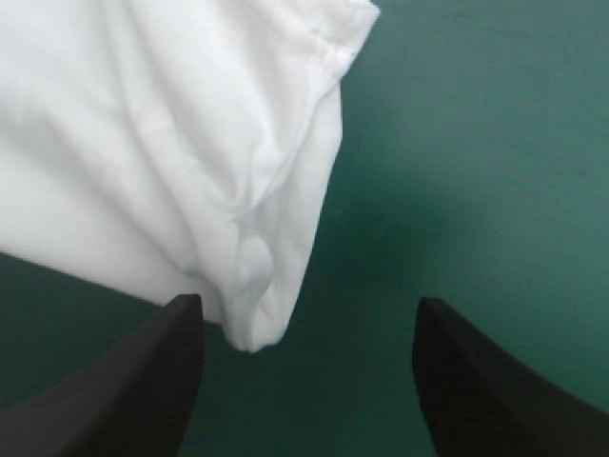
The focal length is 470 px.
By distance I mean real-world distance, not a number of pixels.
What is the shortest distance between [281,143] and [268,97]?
1.4 cm

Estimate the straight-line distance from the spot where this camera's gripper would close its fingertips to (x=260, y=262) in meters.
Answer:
0.033

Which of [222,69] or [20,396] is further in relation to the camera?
[20,396]

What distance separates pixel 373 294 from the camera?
0.152 meters

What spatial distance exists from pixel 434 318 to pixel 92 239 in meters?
0.106

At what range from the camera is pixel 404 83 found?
0.138 metres

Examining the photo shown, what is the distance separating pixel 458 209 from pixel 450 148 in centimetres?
1.9

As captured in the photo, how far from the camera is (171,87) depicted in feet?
0.449

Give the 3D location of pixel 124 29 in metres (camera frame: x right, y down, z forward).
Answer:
(-0.051, -0.050, 0.133)

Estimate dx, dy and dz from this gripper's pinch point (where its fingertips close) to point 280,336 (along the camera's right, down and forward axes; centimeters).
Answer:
(-0.9, 1.1, 3.4)

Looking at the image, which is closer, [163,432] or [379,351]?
[163,432]

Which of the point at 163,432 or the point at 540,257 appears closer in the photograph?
the point at 163,432

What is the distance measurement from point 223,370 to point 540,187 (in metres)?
0.118

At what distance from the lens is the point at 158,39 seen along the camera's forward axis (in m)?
0.134

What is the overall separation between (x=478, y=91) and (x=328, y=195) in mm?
53

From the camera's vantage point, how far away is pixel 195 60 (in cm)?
13.6

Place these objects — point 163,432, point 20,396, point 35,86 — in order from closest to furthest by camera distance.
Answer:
point 163,432 → point 35,86 → point 20,396

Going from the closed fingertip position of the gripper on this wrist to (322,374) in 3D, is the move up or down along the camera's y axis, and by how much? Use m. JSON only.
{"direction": "down", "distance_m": 0.025}

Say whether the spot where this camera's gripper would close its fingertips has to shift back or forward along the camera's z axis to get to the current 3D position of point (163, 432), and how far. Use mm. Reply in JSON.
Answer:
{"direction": "back", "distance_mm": 28}

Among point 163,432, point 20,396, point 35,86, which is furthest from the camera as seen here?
point 20,396

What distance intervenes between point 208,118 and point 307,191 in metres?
0.037

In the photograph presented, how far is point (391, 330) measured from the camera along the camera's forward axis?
0.155 m

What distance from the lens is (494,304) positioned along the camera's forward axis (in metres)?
0.151

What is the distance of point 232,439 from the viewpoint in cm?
16.7

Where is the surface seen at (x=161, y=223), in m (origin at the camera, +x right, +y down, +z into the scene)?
(-0.045, 0.005, 0.147)

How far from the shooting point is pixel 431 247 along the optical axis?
0.148m

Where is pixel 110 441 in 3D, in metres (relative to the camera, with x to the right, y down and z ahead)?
(-0.028, 0.034, 0.069)
